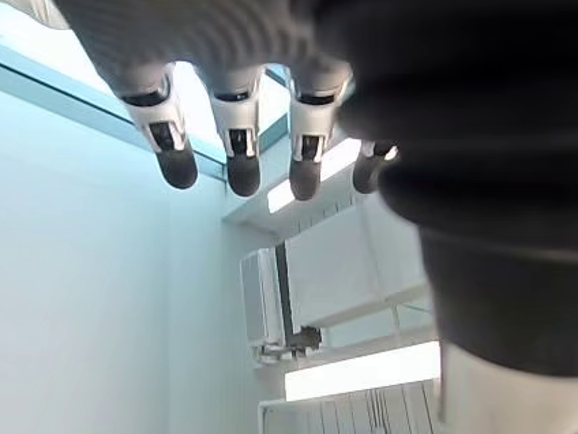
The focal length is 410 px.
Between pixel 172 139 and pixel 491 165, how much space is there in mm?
126

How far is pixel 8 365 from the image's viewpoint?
5.183 ft

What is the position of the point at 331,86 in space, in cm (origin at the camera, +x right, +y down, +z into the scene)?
(1.2, -3.7, 11.8)

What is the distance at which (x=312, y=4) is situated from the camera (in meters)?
0.076

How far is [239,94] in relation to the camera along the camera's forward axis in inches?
5.18

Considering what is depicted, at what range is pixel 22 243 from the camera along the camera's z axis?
182.4 centimetres

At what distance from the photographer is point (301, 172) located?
0.160m

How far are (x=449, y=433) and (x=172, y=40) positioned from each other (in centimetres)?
9.9

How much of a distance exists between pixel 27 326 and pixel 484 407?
197.9cm

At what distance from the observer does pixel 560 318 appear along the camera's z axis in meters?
0.049

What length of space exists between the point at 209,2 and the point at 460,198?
0.060 meters

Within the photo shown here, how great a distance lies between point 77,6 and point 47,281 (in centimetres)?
200.6

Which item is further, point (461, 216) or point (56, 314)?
point (56, 314)

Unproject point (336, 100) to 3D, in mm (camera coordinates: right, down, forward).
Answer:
(13, -31, 109)

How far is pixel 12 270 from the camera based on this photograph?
1750 mm

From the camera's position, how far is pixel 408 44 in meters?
0.066

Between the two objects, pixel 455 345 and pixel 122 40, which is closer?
pixel 455 345

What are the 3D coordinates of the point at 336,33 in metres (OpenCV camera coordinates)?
(0.008, -0.032, 0.075)

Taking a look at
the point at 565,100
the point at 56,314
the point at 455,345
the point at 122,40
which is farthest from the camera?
the point at 56,314

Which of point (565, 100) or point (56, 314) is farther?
point (56, 314)

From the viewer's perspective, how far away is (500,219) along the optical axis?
47 millimetres

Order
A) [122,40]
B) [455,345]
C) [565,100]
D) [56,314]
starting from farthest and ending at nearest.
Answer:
[56,314] → [122,40] → [455,345] → [565,100]
